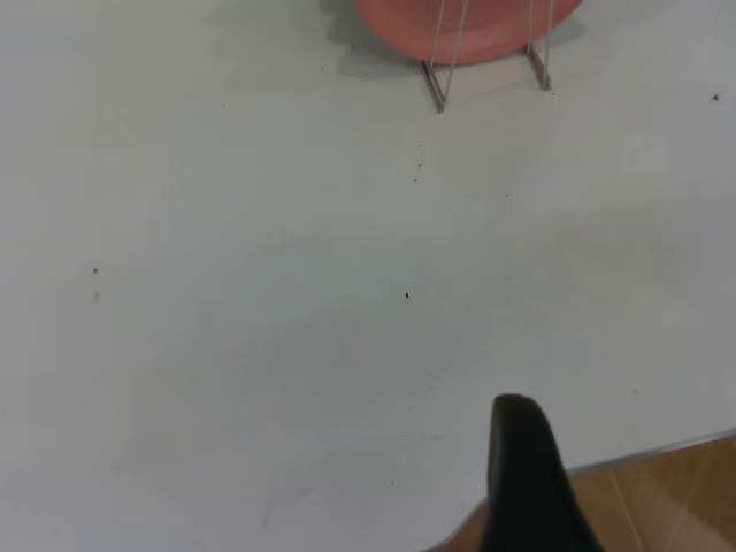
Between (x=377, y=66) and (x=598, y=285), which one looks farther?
(x=377, y=66)

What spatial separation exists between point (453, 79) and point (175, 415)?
0.328 metres

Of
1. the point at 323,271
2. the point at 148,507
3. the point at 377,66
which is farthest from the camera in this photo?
the point at 377,66

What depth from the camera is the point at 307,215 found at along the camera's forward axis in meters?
0.507

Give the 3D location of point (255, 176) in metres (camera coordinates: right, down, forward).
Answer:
(-0.089, -0.080, 0.524)

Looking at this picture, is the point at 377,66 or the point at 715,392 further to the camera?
the point at 377,66

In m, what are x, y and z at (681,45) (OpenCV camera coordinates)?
(0.242, -0.190, 0.564)

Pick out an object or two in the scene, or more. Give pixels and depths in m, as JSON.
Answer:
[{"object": "plate rack", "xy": [434, 86], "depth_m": 0.554}]

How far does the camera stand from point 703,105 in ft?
1.759

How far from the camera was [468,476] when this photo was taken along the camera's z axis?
42.0 cm

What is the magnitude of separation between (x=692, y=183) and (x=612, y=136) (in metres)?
0.066

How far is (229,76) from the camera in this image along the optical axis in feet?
1.864

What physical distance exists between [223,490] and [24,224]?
24.9cm

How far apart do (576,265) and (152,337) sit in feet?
0.946

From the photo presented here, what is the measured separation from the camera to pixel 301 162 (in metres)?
0.527

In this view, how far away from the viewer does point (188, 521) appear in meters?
0.415

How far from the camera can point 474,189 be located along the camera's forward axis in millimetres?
511

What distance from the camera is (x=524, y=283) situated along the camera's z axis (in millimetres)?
475
